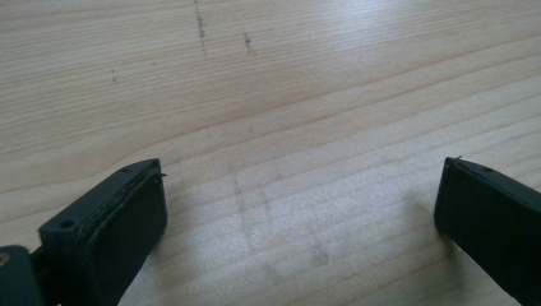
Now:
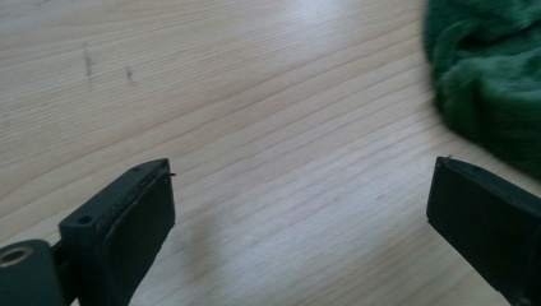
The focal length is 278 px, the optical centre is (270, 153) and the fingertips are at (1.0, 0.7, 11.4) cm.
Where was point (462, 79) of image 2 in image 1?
out of view
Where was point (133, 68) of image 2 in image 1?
[251, 34]
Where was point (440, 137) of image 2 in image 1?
out of view
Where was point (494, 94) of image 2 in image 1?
out of view
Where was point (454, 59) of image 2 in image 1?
out of view
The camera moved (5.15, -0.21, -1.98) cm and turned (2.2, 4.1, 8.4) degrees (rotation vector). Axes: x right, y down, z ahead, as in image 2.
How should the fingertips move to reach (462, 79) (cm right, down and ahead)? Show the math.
In image 1: out of view, so can't triangulate
Depth ≈ 12.6 cm
Right of the camera = (x - centre x) * depth / focal length = (462 - 270) * 12.6 / 278 = 8.7 cm
Down from the camera = (y - centre y) * depth / focal length = (79 - 153) * 12.6 / 278 = -3.4 cm
Offset = (right, down, depth) - fingertips = (8.7, -3.4, 12.6) - (1.0, 0.7, 11.4) = (7.7, -4.1, 1.2) cm
Between the fingers? no
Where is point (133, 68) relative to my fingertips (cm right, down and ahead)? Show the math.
In image 1: (251, 34)
Lens distortion: small
Corrected for the turn = (251, 34) rotated by (-2.2, -4.1, -8.4) degrees = (215, 51)
Shift in x = 215 - 133 = 82 px
Pixels from centre = 215 - 270 = -55 px
Depth = (focal length * move right - pixels from centre * move ahead) / shift = (278 * 5.15 - (-55) * (-1.98)) / 82 = (1431.7 - 108.9) / 82 = 1322.8 / 82 = 16.1 cm
Right of the camera = (x - centre x) * depth / focal length = (133 - 270) * 16.1 / 278 = -7.9 cm
Down from the camera = (y - centre y) * depth / focal length = (68 - 153) * 16.1 / 278 = -4.9 cm
Offset = (right, down, depth) - fingertips = (-7.9, -4.9, 16.1) - (1.0, 0.7, 11.4) = (-8.9, -5.6, 4.7) cm
Between the fingers? no
